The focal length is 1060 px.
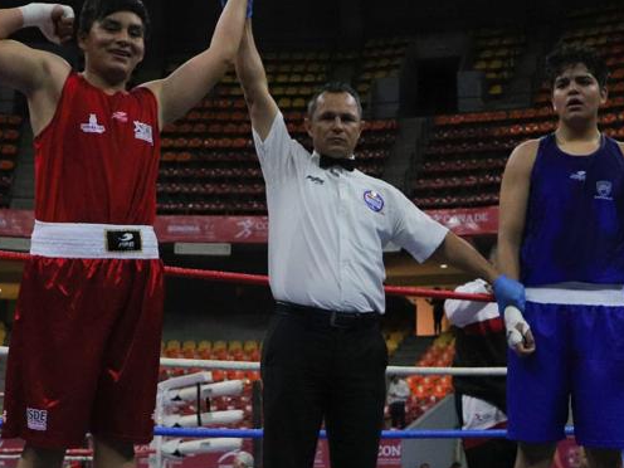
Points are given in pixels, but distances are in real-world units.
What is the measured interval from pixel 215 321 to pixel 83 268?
50.3 feet

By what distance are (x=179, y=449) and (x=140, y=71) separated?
1286 centimetres

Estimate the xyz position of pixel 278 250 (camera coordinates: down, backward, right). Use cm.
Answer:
(4, -245, -8)

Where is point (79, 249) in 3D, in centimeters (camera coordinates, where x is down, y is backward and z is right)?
(3, -215, -47)

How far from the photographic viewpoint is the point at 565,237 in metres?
2.47

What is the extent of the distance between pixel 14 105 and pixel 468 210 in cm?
819

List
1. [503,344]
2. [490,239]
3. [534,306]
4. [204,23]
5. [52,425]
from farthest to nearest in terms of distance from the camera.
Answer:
[204,23] → [490,239] → [503,344] → [534,306] → [52,425]

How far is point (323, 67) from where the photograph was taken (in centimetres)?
1854

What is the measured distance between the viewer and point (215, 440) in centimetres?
728

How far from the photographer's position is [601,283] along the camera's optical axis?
246cm

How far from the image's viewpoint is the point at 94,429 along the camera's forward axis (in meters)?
2.18

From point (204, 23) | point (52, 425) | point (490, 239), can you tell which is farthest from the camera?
point (204, 23)

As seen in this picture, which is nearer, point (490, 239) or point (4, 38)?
point (4, 38)

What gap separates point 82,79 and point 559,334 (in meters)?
1.21

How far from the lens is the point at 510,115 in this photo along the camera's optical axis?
1689 centimetres

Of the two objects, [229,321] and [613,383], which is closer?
[613,383]

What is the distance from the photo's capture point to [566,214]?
248 centimetres

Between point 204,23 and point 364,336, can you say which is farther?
point 204,23

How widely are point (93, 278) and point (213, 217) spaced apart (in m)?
13.8

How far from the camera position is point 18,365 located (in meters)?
2.12

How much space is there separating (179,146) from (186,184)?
920mm

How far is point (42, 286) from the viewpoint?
2.13 metres

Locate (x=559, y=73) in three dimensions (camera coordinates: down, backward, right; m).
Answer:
(-0.39, -2.57, 0.60)
